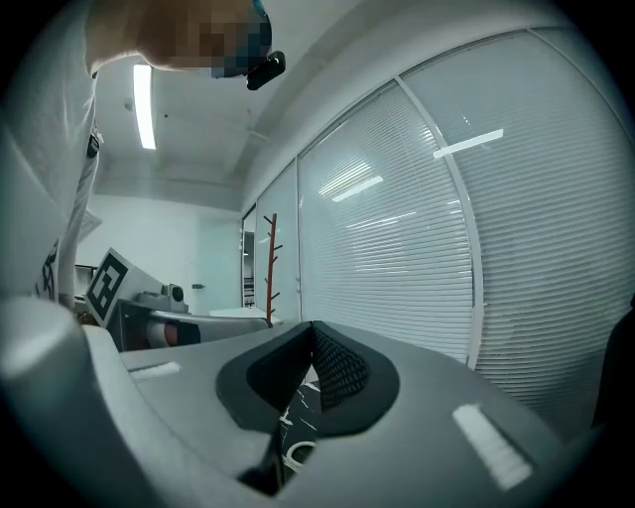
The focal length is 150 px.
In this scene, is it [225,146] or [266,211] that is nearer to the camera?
[266,211]

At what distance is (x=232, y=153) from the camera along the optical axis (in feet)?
9.330

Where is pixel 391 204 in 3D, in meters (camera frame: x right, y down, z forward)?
(0.390, -0.244, 0.720)

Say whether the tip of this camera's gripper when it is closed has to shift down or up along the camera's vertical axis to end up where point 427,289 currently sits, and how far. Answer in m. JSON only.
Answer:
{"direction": "down", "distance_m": 0.113}

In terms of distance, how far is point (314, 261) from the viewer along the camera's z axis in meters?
1.162

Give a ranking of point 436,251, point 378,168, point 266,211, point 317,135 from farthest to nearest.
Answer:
point 266,211 > point 317,135 > point 378,168 > point 436,251

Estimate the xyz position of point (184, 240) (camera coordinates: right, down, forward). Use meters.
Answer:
(-2.979, -0.242, 2.704)

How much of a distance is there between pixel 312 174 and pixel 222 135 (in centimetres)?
272.3

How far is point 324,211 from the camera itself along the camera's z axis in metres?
1.116

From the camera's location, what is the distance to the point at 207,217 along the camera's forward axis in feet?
10.194

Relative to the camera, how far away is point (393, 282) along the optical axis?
0.685 m

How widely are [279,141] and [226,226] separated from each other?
7.985 feet

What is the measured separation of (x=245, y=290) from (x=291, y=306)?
2.648 metres

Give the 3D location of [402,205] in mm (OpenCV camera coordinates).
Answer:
(427, -228, 675)

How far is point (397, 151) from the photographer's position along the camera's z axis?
69.6cm

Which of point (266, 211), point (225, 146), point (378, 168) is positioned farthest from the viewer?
point (225, 146)

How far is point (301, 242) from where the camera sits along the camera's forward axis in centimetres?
132.1

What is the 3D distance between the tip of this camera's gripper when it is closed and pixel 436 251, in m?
0.684

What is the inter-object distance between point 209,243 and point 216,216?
0.696 meters

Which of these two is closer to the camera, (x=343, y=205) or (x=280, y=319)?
(x=343, y=205)

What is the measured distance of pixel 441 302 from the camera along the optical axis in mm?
509

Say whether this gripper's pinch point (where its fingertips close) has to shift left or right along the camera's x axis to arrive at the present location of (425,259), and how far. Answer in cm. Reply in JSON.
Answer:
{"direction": "right", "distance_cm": 48.7}

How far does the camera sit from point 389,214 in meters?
0.726

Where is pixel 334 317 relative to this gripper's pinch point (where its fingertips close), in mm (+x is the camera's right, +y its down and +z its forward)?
(127, 396, 848)

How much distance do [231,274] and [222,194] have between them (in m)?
2.068

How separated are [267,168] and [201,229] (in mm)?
2205

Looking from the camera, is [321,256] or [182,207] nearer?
[321,256]
